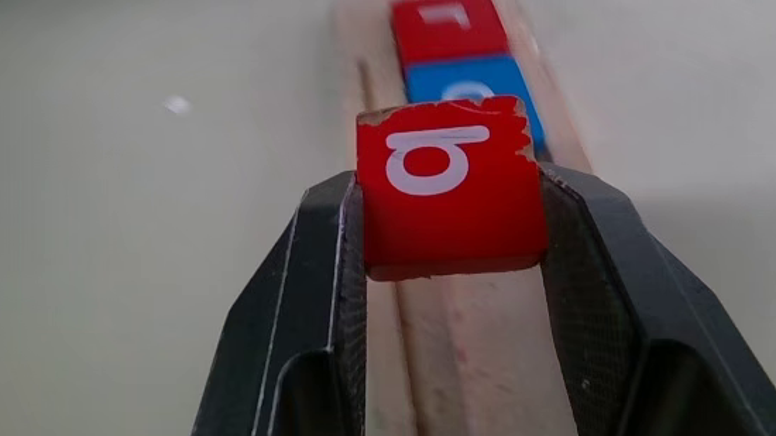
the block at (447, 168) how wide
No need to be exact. The block at (447, 168) has a width of 3 cm.
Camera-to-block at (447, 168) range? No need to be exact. Measured from the camera, the block at (447, 168) is 9 cm away.
